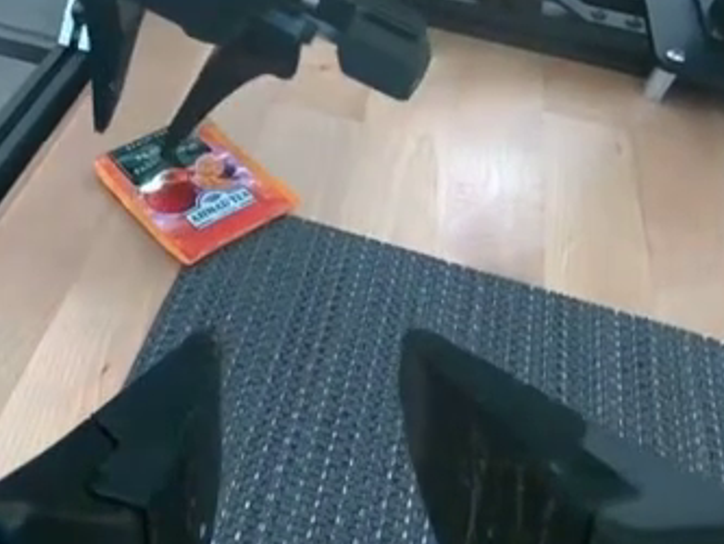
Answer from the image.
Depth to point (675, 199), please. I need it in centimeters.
38.3 cm

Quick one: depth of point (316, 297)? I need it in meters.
0.290 m

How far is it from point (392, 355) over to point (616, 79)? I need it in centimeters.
25.7 cm

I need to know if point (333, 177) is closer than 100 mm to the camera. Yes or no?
no

